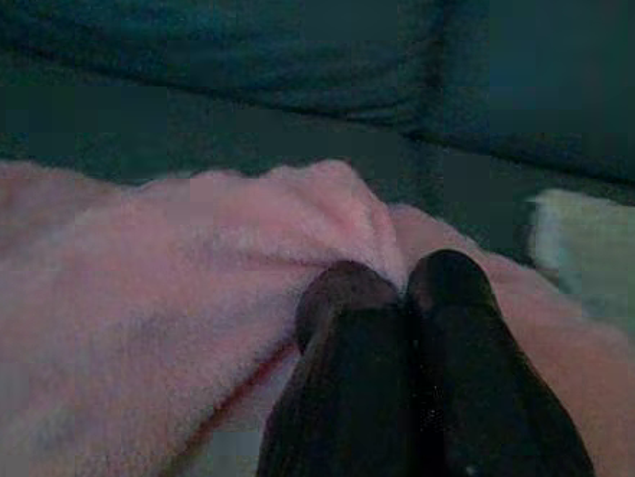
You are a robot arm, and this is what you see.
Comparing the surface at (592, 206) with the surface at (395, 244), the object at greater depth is the surface at (592, 206).
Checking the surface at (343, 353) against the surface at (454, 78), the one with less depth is the surface at (343, 353).
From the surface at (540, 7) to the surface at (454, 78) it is 4.0 inches.
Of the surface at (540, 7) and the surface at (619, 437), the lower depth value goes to the surface at (619, 437).
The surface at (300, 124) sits 20.4 inches from the camera.
